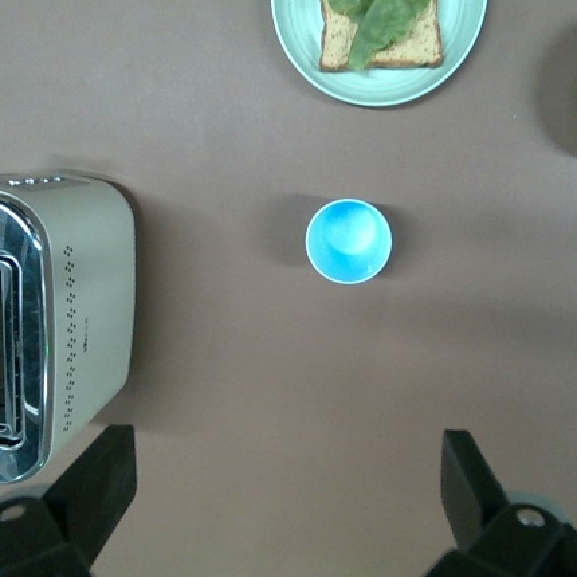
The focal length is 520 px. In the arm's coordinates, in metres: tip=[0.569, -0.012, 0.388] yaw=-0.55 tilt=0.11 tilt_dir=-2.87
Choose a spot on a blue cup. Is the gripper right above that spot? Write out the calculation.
Blue cup: pixel (349, 240)
Where the gripper would land: (339, 260)
Offset right in the image ~ 0.010 m
Offset up in the image ~ 0.017 m
Image right, in the arm's axes = (cos(yaw), sin(yaw)) = (cos(-0.55), sin(-0.55)) = (0.853, -0.523)
Image up, in the arm's axes = (-sin(yaw), cos(yaw)) = (0.523, 0.853)
Move = offset right * image right + offset up * image up = 0.010 * (0.853, -0.523) + 0.017 * (0.523, 0.853) = (0.017, 0.009) m
Goal = tip + move = (0.569, -0.012) + (0.017, 0.009) = (0.586, -0.003) m
Length of the move = sqrt(0.017**2 + 0.009**2) = 0.019 m
Lined up (within 0.02 m)? 0.019 < 0.02, so yes
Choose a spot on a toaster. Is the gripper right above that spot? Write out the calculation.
Toaster: pixel (62, 322)
Where the gripper would land: (339, 260)
Offset right in the image ~ -0.222 m
Offset up in the image ~ -0.028 m
Image right, in the arm's axes = (cos(yaw), sin(yaw)) = (cos(-0.55), sin(-0.55)) = (0.853, -0.523)
Image up, in the arm's axes = (-sin(yaw), cos(yaw)) = (0.523, 0.853)
Move = offset right * image right + offset up * image up = -0.222 * (0.853, -0.523) + (-0.028) * (0.523, 0.853) = (-0.204, 0.092) m
Goal = tip + move = (0.569, -0.012) + (-0.204, 0.092) = (0.365, 0.080) m
Length of the move = sqrt((-0.204)**2 + 0.092**2) = 0.224 m
Lined up (within 0.02 m)? 0.224 >= 0.02, so no
